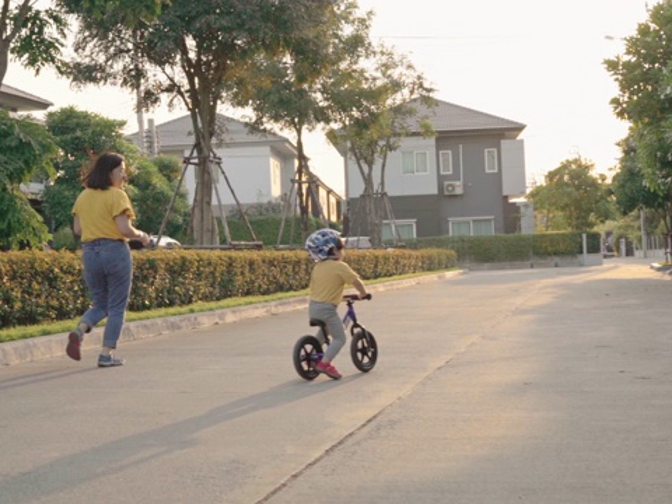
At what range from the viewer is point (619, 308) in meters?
18.1

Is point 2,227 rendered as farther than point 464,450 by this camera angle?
Yes

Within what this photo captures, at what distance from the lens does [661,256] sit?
77.1 m

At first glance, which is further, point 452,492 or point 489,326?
point 489,326

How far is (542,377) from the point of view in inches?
358

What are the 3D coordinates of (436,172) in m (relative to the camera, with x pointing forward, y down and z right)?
(67.33, -4.75, 6.01)

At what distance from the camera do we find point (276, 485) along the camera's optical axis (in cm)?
521

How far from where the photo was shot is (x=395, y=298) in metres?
24.3

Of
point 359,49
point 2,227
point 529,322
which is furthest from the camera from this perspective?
point 359,49

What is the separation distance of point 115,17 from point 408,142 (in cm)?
4405

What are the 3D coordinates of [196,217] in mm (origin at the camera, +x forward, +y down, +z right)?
(26395, -802, -3254)

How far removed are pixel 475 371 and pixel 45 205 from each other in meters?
36.8

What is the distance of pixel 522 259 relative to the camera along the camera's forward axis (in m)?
62.2

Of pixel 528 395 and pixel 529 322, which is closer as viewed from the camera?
pixel 528 395

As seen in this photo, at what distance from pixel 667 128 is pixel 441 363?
14441 mm

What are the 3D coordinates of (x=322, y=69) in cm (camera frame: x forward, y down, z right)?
(2789, -453, -33)

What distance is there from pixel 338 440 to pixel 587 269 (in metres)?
44.0

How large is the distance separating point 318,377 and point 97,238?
236cm

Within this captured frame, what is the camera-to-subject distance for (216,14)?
23461 millimetres

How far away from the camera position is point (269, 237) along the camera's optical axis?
2203 inches

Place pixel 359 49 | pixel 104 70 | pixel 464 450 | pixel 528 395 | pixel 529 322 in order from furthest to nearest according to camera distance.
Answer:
pixel 359 49 > pixel 104 70 > pixel 529 322 > pixel 528 395 > pixel 464 450

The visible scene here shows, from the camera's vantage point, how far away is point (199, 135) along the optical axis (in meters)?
26.6

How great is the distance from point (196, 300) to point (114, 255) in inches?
325
